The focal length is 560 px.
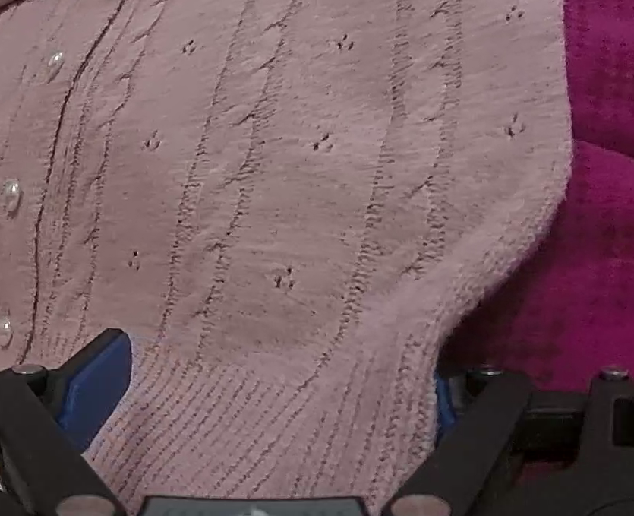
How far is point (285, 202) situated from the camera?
19.3 centimetres

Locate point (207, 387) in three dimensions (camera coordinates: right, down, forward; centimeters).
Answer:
(-3.4, 4.2, 17.8)

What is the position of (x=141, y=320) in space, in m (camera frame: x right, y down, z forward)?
(-0.065, 0.024, 0.203)

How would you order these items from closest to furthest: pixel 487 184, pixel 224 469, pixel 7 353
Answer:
pixel 224 469 < pixel 487 184 < pixel 7 353

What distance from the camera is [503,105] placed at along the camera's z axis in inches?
6.86

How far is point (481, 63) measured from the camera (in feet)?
0.613

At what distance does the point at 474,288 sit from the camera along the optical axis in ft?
0.465

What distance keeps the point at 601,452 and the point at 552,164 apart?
0.342ft

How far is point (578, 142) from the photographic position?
0.535 ft

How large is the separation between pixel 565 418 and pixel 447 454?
2.6 centimetres

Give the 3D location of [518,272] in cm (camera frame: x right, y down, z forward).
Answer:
(5.5, 0.5, 14.9)

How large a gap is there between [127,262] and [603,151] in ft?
0.575

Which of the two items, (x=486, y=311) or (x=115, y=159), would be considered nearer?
(x=486, y=311)

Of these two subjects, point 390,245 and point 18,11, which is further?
point 18,11

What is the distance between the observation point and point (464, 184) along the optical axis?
0.169 meters

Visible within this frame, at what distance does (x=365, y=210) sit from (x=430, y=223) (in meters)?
0.023

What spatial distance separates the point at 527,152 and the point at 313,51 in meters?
0.099

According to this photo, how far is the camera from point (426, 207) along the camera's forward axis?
6.77 inches

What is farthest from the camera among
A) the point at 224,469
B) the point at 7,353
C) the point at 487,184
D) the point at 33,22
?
the point at 33,22

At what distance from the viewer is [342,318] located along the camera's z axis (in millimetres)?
170

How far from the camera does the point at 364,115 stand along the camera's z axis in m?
0.196

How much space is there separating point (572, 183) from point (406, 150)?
56 millimetres
